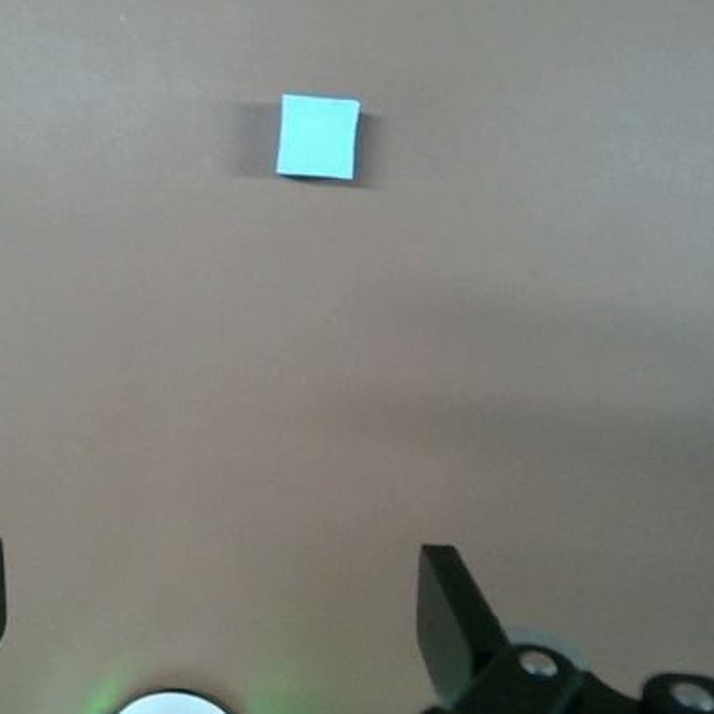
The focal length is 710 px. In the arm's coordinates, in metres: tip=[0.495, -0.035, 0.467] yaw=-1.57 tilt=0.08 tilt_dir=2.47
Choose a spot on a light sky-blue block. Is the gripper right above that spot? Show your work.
Light sky-blue block: pixel (317, 137)
Going straight down, the gripper lands at: (271, 309)
Error right in the image ≈ 0.040 m
Error up in the image ≈ 0.143 m
Image right, in the arm's axes = (cos(yaw), sin(yaw)) = (cos(-1.57), sin(-1.57)) = (0.001, -1.000)
Image up, in the arm's axes = (-sin(yaw), cos(yaw)) = (1.000, 0.001)
Move = error right · image right + error up · image up = 0.040 · (0.001, -1.000) + 0.143 · (1.000, 0.001) = (0.143, -0.040) m
New position = tip + move = (0.495, -0.035) + (0.143, -0.040) = (0.638, -0.075) m
Length of the move = √(0.143² + (-0.040)²) = 0.148 m
Lined up (within 0.02 m)? 0.148 ≥ 0.02, so no
